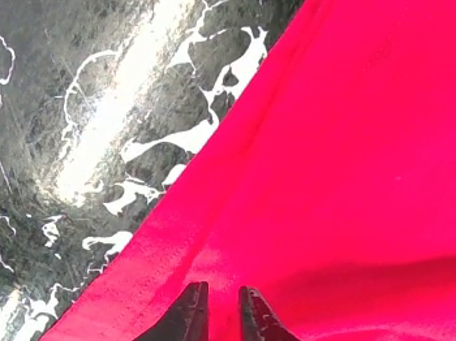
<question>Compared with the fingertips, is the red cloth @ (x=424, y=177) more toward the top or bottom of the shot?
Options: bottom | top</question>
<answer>top</answer>
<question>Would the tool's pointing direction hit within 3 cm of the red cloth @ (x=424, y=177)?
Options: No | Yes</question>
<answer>No</answer>
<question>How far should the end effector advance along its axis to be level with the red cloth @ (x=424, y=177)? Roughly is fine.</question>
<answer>3 cm</answer>
